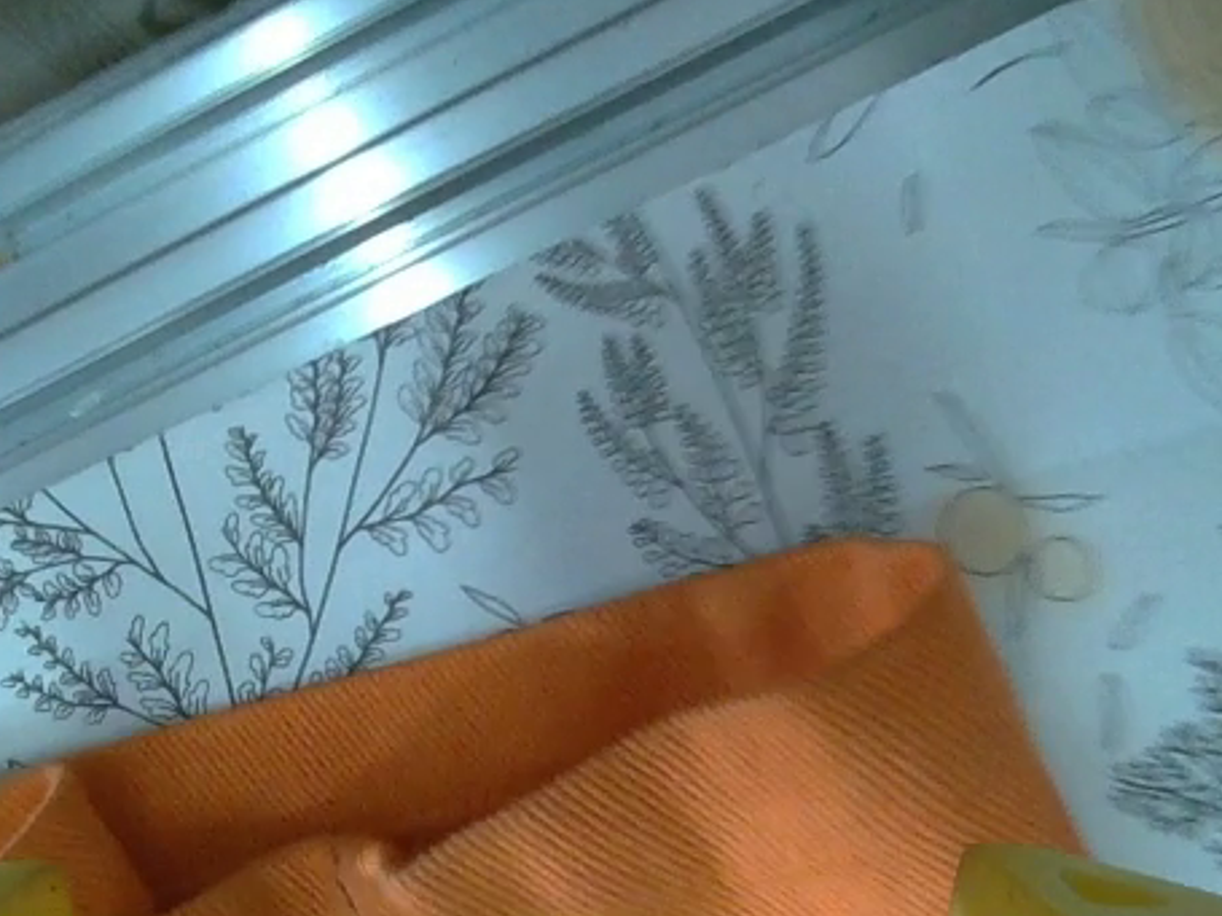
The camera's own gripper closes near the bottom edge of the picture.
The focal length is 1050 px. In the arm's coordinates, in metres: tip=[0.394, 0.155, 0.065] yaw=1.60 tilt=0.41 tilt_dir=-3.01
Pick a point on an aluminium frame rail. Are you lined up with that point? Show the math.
Aluminium frame rail: pixel (549, 49)
Spot straight below the gripper: (513, 809)
Offset right in the image ≈ 0.006 m
Offset up in the image ≈ 0.098 m
Image right, in the arm's axes = (cos(yaw), sin(yaw)) = (cos(1.60), sin(1.60)) = (-0.029, 1.000)
Image up, in the arm's axes = (-sin(yaw), cos(yaw)) = (-1.000, -0.029)
Move = offset right × image right + offset up × image up = 0.006 × (-0.029, 1.000) + 0.098 × (-1.000, -0.029) = (-0.098, 0.003) m
Goal = tip + move = (0.394, 0.155) + (-0.098, 0.003) = (0.296, 0.158) m
Distance to move = √((-0.098)² + 0.003²) = 0.098 m
Lined up (within 0.02 m)? 0.098 ≥ 0.02, so no
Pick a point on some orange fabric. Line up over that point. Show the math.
Orange fabric: pixel (578, 890)
Spot straight below the gripper: (513, 809)
Offset right in the image ≈ 0.008 m
Offset up in the image ≈ -0.010 m
Image right, in the arm's axes = (cos(yaw), sin(yaw)) = (cos(1.60), sin(1.60)) = (-0.029, 1.000)
Image up, in the arm's axes = (-sin(yaw), cos(yaw)) = (-1.000, -0.029)
Move = offset right × image right + offset up × image up = 0.008 × (-0.029, 1.000) + (-0.010) × (-1.000, -0.029) = (0.010, 0.008) m
Goal = tip + move = (0.394, 0.155) + (0.010, 0.008) = (0.404, 0.163) m
Distance to move = √(0.010² + 0.008²) = 0.013 m
Lined up before moving (within 0.02 m)? 0.013 < 0.02, so yes
